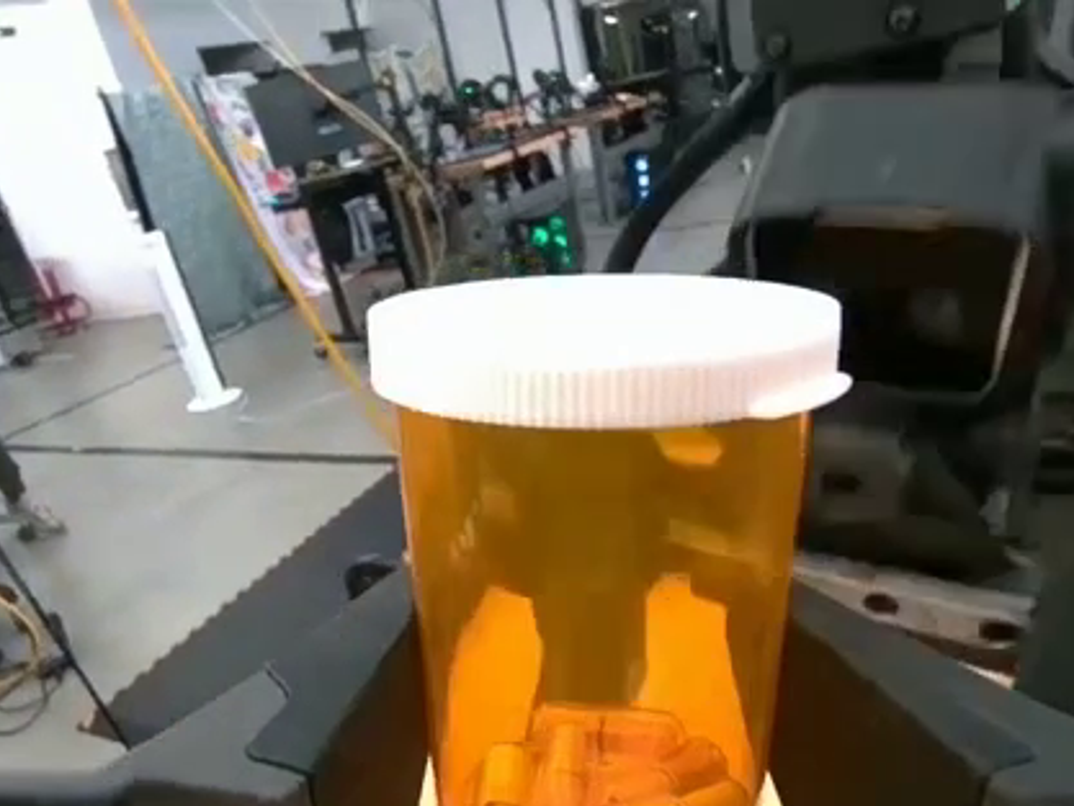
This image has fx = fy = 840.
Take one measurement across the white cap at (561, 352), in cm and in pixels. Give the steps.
True size ≈ 4.2 cm
Opposite edges: (372, 352), (838, 352)
Size in the image = 838 - 372 = 466 px
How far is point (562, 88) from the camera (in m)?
5.161
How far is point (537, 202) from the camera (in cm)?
457.6
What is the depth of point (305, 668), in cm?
7.7
